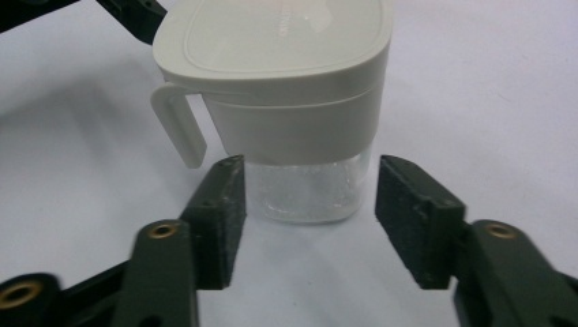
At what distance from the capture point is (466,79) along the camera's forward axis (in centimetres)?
23.2

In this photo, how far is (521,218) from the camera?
0.164 metres

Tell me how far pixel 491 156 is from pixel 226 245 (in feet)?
0.619

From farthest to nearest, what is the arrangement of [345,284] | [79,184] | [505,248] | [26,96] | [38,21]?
1. [38,21]
2. [26,96]
3. [79,184]
4. [345,284]
5. [505,248]

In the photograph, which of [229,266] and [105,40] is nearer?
[229,266]

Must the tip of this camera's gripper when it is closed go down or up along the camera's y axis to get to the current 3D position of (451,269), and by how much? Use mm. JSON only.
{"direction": "down", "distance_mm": 20}

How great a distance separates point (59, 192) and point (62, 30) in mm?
258

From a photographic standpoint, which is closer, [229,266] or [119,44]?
[229,266]

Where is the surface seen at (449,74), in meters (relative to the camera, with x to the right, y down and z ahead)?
(0.130, -0.072, 0.238)

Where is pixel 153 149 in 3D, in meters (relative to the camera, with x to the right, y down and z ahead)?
(-0.107, -0.011, 0.234)

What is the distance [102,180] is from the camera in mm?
223

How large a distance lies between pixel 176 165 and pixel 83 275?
8.9 centimetres

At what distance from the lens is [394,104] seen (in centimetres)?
22.7

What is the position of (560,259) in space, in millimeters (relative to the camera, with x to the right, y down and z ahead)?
(139, 49, 150)

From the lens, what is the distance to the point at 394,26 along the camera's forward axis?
0.284 metres

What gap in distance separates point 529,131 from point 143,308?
0.241m

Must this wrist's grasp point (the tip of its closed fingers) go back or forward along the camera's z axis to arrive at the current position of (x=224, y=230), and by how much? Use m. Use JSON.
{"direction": "back", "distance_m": 0.041}

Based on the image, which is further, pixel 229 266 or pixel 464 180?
pixel 464 180

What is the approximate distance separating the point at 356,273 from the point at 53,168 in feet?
0.806

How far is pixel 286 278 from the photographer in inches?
6.43

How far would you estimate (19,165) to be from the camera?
244 mm

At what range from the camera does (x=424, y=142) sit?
0.203m

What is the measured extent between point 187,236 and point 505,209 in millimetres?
180

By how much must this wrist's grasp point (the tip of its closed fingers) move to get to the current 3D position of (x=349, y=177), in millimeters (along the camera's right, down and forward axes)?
(31, 3, 80)

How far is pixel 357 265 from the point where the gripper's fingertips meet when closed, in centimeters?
7.6

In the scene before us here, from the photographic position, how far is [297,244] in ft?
0.570

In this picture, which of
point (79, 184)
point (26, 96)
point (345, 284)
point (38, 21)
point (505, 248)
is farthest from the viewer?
point (38, 21)
